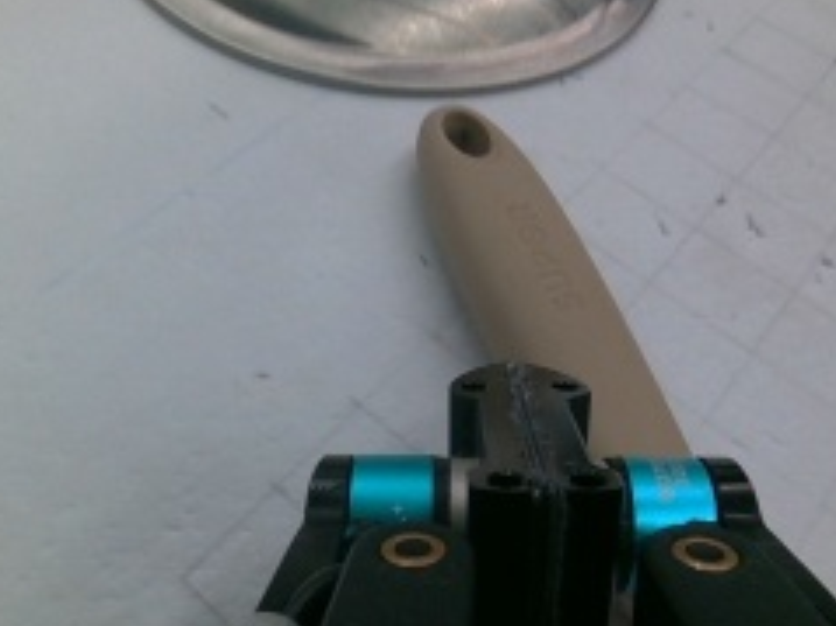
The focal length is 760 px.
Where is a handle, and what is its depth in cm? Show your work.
Location: (533, 288)
Endpoints: (475, 329), (592, 266)
Size in pixels = √((592 − 475)² + (329 − 266)²) = 133 px
Real size ≈ 2.1 cm
Distance from the camera = focal length × real size / size in pixels = 760 × 2.1 / 133 = 12.0 cm
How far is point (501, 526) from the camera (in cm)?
7.4
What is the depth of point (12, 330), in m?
0.130
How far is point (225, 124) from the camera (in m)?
0.160
